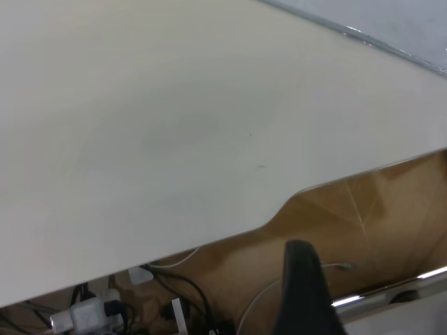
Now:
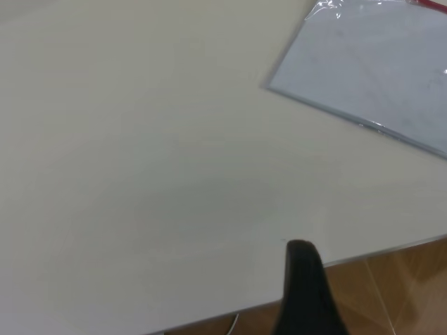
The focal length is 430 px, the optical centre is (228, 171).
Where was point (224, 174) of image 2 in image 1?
[198, 98]
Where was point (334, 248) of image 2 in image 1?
[315, 171]
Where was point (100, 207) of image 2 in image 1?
[63, 139]
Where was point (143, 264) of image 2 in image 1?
[118, 199]
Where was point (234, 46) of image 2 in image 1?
out of view
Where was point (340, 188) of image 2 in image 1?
[322, 108]
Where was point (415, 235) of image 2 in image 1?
[397, 154]
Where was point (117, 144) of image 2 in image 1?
[74, 66]
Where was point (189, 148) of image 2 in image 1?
[156, 69]
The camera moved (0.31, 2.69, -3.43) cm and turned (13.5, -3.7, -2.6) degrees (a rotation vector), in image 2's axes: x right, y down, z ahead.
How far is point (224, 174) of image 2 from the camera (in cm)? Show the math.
Same point in image 1: (198, 98)
Lens distortion: small
Corrected for the turn = (198, 98) rotated by (-13.5, 3.7, 2.6) degrees = (227, 199)
Shift in y = 199 - 174 = 25 px
Pixels from centre = 199 - 171 = 28 px
Depth = (focal length × move down - pixels from centre × move ahead) / shift = (430 × 2.69 - 28 × (-3.43)) / 25 = (1156.7 - (-96.04)) / 25 = 1252.74 / 25 = 50.1 cm
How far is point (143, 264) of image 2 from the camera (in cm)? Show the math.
Same point in image 1: (118, 199)
Lens distortion: small
Corrected for the turn = (118, 199) rotated by (-13.5, 3.7, 2.6) degrees = (140, 298)
Shift in y = 298 - 264 = 34 px
Pixels from centre = 298 - 171 = 127 px
Depth = (focal length × move down - pixels from centre × move ahead) / shift = (430 × 2.69 - 127 × (-3.43)) / 34 = (1156.7 - (-435.61)) / 34 = 1592.31 / 34 = 46.8 cm
